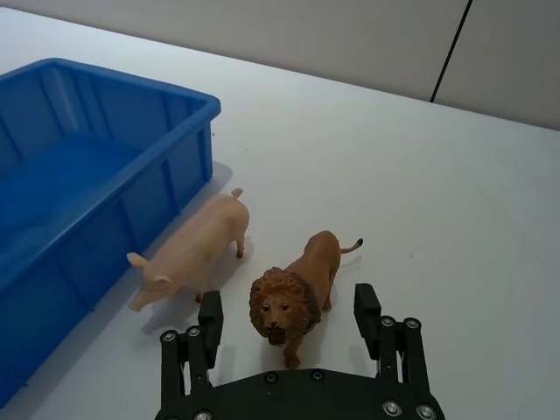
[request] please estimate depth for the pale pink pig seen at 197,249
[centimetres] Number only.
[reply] 20.3
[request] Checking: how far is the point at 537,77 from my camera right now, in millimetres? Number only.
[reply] 410
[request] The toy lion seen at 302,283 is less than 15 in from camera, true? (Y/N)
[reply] Y.
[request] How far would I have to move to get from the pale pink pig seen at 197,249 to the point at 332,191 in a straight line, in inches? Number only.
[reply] 6.1
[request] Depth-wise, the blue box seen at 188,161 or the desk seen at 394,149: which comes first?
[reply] blue box
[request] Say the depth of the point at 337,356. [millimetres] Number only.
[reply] 208
